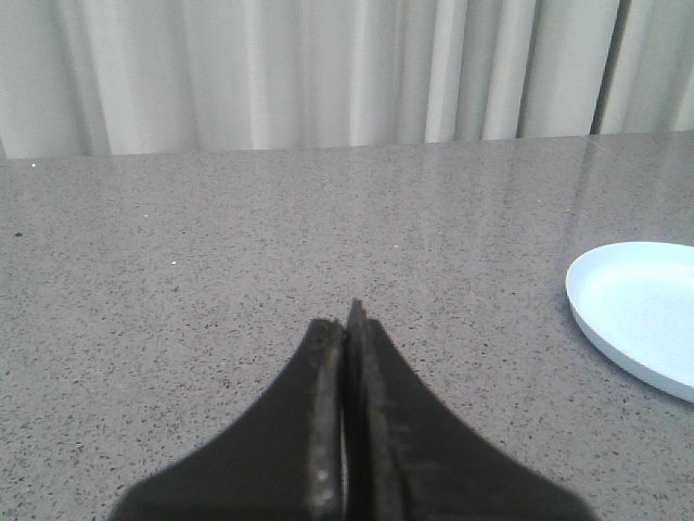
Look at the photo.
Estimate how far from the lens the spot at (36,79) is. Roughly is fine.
approximately 65 cm

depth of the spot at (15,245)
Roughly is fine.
approximately 49 cm

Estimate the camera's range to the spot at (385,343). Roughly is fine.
approximately 11 cm

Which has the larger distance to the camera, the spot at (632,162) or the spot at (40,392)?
the spot at (632,162)

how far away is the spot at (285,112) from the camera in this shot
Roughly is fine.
approximately 71 cm

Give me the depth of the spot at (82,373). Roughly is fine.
approximately 35 cm

